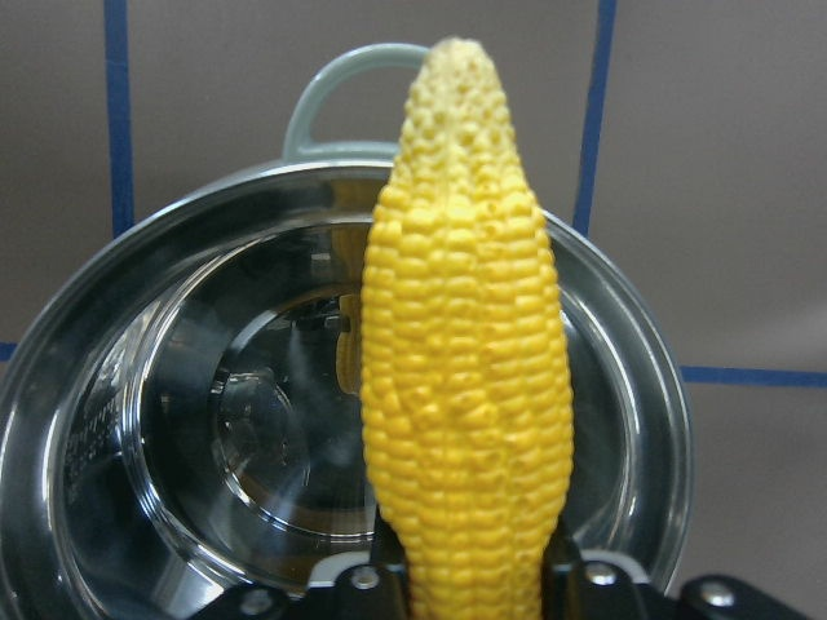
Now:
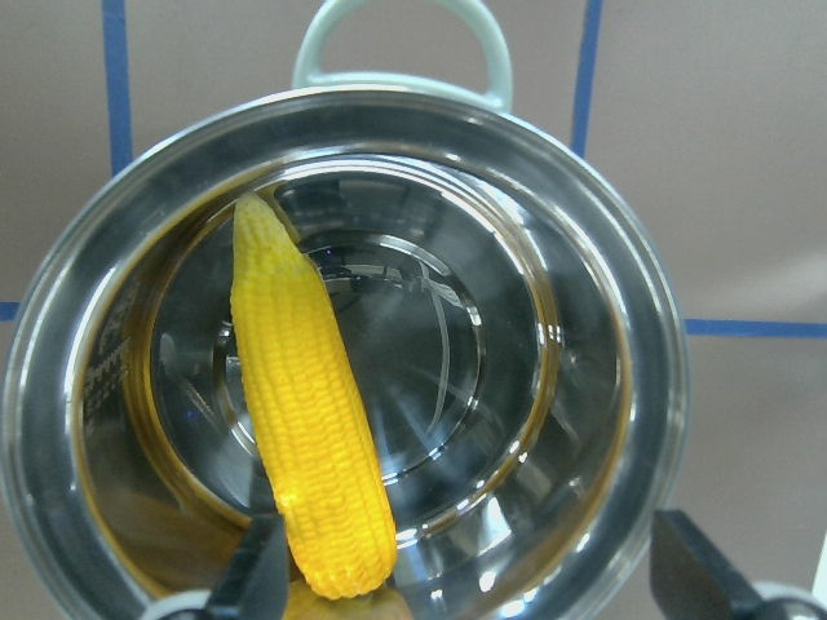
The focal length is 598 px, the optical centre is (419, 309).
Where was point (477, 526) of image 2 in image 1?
hidden
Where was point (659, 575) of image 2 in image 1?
on the gripper
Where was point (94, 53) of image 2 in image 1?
[96, 108]
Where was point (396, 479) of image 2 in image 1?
hidden
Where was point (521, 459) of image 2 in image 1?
hidden
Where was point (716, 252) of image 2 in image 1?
[722, 301]
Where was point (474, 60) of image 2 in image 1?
hidden
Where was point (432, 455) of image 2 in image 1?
hidden
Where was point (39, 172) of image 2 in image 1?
[41, 223]
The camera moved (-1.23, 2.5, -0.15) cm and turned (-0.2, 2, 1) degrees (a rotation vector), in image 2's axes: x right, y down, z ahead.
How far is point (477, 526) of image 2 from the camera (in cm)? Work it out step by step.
Match in image 1: hidden, so can't triangulate
Estimated depth: about 28.1 cm
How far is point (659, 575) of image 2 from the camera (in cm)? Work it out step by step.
Match in image 1: it moves with the camera, so can't triangulate
Estimated depth: about 14.0 cm
